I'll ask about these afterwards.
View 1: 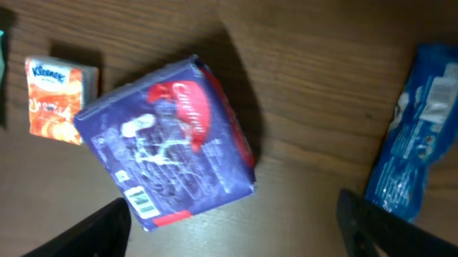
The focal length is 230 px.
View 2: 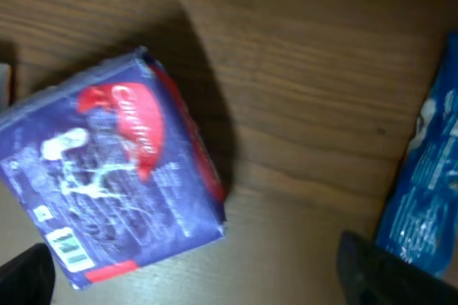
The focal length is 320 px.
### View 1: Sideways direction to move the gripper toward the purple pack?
left

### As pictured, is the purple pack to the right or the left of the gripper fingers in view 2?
left

